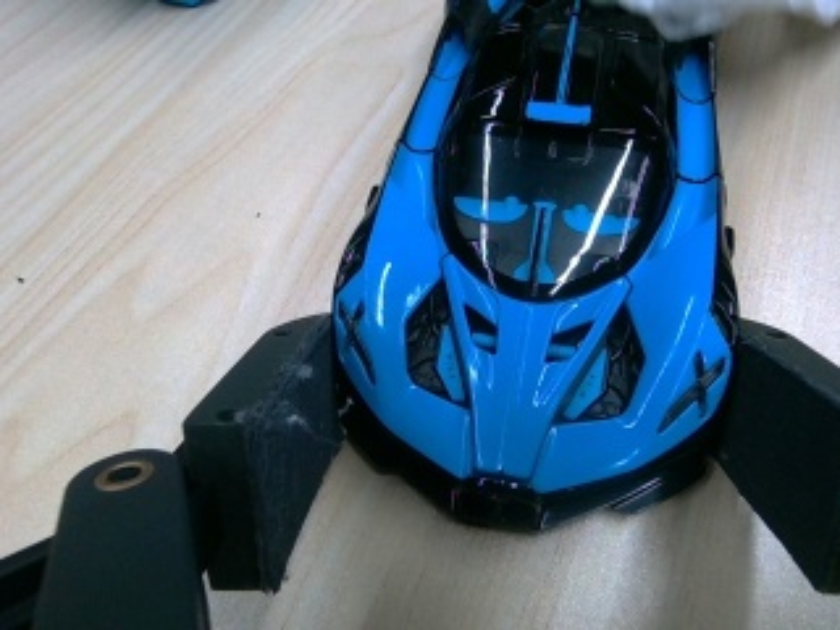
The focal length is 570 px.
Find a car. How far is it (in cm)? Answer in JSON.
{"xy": [534, 308], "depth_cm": 8.2}
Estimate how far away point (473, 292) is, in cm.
8.4
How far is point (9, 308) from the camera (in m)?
0.13
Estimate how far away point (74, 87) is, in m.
0.17
